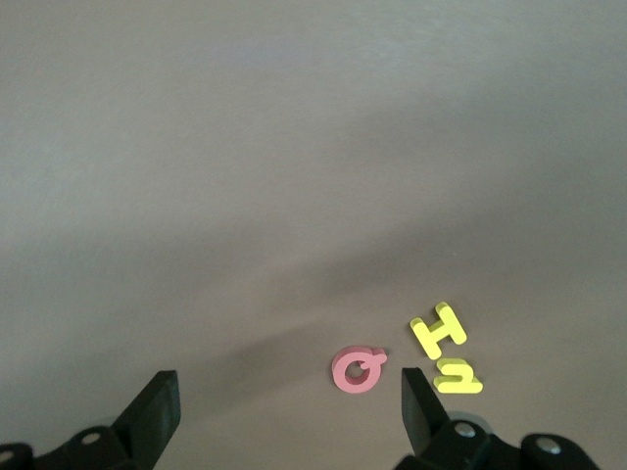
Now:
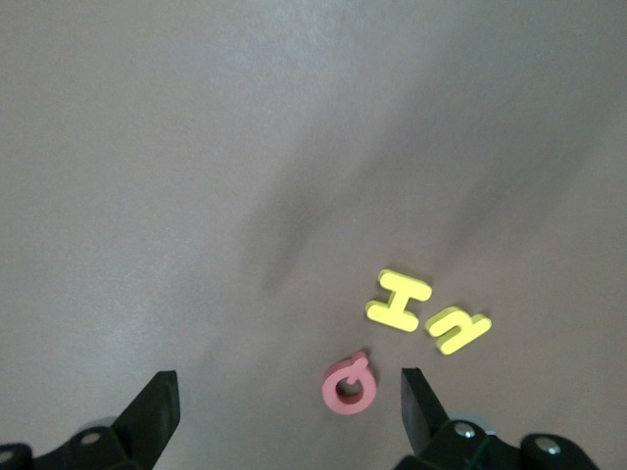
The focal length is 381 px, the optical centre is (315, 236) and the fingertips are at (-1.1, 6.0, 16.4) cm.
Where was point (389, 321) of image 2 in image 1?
[423, 341]
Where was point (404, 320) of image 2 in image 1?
[432, 347]
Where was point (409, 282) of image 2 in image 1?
[458, 324]
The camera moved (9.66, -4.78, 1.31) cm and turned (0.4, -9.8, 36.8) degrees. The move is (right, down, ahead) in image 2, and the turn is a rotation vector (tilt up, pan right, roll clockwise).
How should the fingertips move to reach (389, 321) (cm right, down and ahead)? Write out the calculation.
Match in image 1: (423, 341)
Lens distortion: small
Without the rotation = (423, 341) rotated by (-0.4, 9.8, -36.8) degrees = (541, 238)
Parallax in x = 541 - 389 = 152 px
Pixels from centre = 541 - 315 = 226 px
Depth = (focal length × move right - pixels from centre × move ahead) / parallax = (381 × 9.66 - 226 × 1.31) / 152 = (3680.46 - 296.06) / 152 = 3384.4 / 152 = 22.3 cm
Right of the camera = (x - centre x) × depth / focal length = (389 - 315) × 22.3 / 381 = 4.3 cm
Down from the camera = (y - centre y) × depth / focal length = (321 - 236) × 22.3 / 381 = 5.0 cm
From the fingertips = (right, down, depth) - fingertips = (4.3, 5.0, 22.3) - (-1.1, 6.0, 16.4) = (5.4, -1.0, 5.9) cm
Between the fingers? no
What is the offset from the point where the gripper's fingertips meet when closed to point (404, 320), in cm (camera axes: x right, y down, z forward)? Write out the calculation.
Match in image 1: (432, 347)
Lens distortion: small
Without the rotation = (432, 347) rotated by (-0.4, 9.8, -36.8) degrees = (553, 238)
Parallax in x = 553 - 404 = 149 px
Pixels from centre = 553 - 315 = 238 px
Depth = (focal length × move right - pixels from centre × move ahead) / parallax = (381 × 9.66 - 238 × 1.31) / 149 = (3680.46 - 311.78) / 149 = 3368.68 / 149 = 22.6 cm
Right of the camera = (x - centre x) × depth / focal length = (404 - 315) × 22.6 / 381 = 5.3 cm
Down from the camera = (y - centre y) × depth / focal length = (320 - 236) × 22.6 / 381 = 5.0 cm
From the fingertips = (right, down, depth) - fingertips = (5.3, 5.0, 22.6) - (-1.1, 6.0, 16.4) = (6.4, -1.0, 6.2) cm
Between the fingers? no
